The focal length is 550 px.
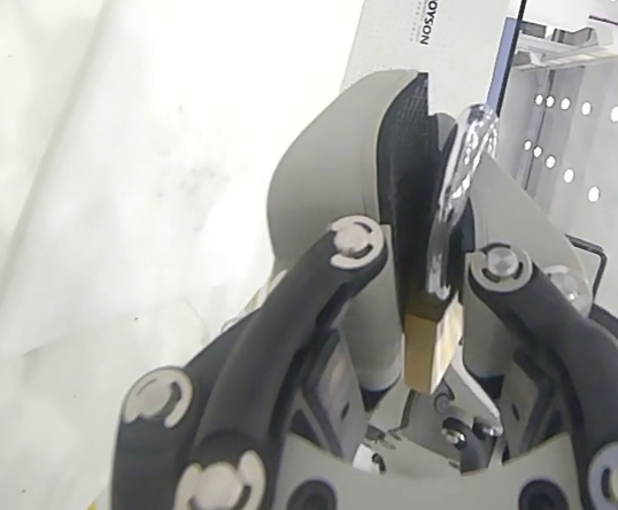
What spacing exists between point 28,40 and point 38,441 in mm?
177

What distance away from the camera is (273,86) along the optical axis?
16.09 inches

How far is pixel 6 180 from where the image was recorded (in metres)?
0.191

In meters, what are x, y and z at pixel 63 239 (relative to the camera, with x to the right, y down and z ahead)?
(-0.089, -0.007, 0.230)

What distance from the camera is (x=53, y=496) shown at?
31.3 cm

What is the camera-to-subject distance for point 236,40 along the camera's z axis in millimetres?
312

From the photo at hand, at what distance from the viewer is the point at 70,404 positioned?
0.294 meters

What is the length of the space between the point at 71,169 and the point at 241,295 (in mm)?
348

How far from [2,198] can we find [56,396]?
4.56 inches

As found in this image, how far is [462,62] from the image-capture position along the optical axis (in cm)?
277.5

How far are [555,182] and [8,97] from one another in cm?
924.0

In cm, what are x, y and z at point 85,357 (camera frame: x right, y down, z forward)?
(-9.9, 4.4, 29.0)

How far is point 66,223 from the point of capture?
0.226m

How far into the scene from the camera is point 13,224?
20.3cm

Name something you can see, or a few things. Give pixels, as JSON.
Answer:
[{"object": "lock", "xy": [429, 342]}]
